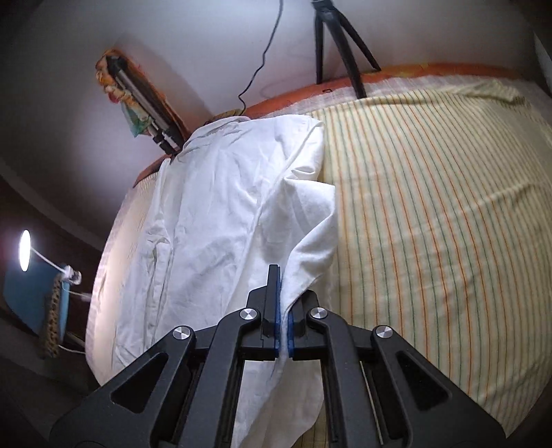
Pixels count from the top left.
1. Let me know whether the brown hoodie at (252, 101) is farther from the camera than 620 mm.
I can't see the brown hoodie here.
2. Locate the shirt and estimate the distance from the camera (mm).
(220, 213), 265 mm
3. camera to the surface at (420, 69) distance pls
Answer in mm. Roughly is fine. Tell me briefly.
About 259 mm.
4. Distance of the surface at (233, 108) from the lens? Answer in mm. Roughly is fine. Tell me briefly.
The camera is 422 mm from the surface at (233, 108).
